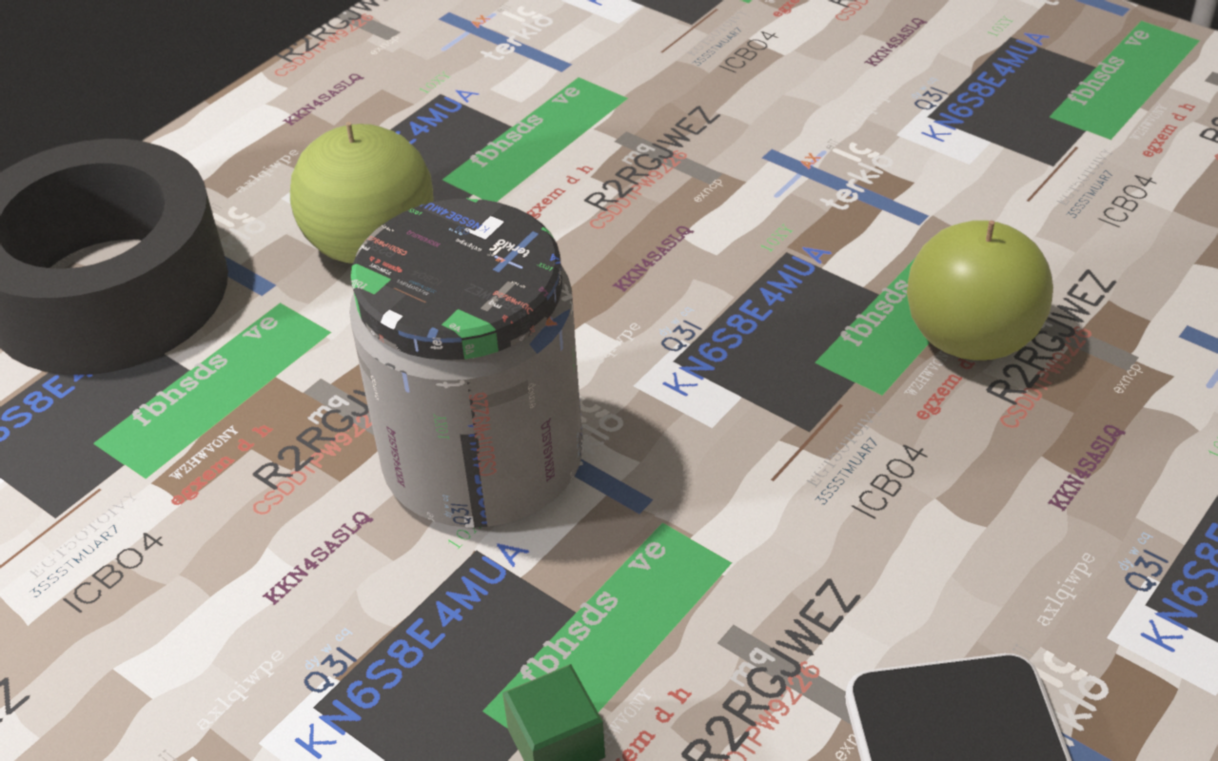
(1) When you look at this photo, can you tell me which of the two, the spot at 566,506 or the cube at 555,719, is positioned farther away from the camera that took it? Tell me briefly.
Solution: My answer is the spot at 566,506.
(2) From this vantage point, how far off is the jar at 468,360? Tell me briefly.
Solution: About 22.6 inches from the camera.
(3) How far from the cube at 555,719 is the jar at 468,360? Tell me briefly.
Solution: Roughly 5.2 inches in a straight line.
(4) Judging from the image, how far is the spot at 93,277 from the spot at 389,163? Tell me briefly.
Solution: It comes to 5.6 inches.
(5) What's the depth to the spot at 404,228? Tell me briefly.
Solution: Maybe 23.8 inches.
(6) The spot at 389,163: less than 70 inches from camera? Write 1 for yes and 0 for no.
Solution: 1
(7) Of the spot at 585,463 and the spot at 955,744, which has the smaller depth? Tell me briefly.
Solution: The nearer one is the spot at 955,744.
